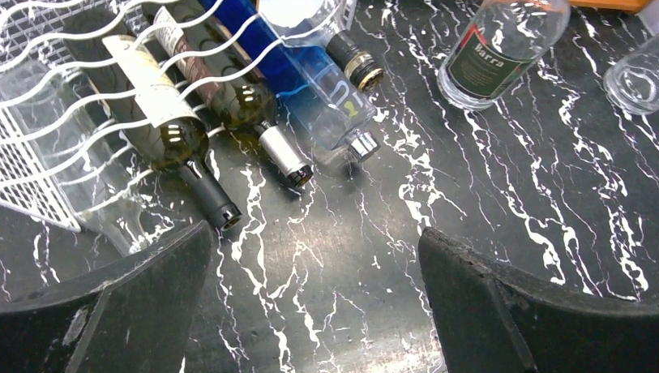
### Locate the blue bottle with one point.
<305, 81>

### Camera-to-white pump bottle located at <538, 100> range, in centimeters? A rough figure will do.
not in frame

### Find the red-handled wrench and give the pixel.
no red-handled wrench visible

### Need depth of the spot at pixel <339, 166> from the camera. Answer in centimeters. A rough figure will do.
44 centimeters

